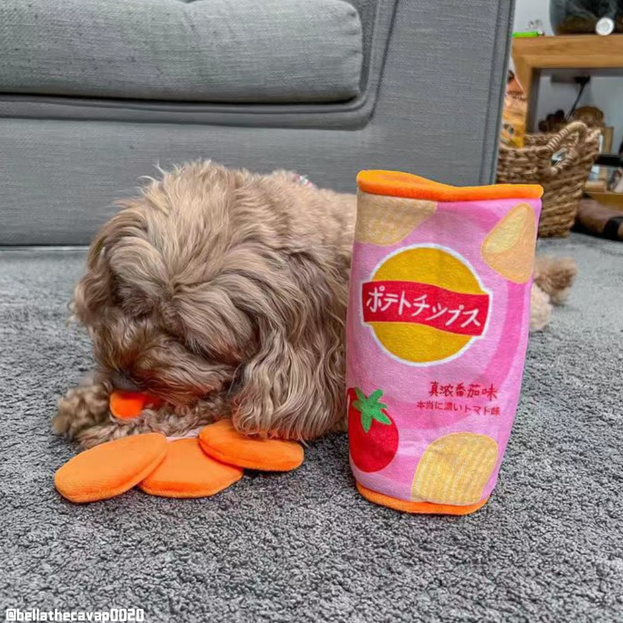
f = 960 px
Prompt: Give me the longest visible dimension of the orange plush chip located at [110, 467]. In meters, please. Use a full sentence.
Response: At full length, the orange plush chip located at [110, 467] measures close to 0.099 m.

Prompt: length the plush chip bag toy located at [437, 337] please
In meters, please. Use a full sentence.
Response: The overall length of the plush chip bag toy located at [437, 337] works out to 0.260 m.

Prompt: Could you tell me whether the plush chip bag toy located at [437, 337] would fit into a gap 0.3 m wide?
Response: yep

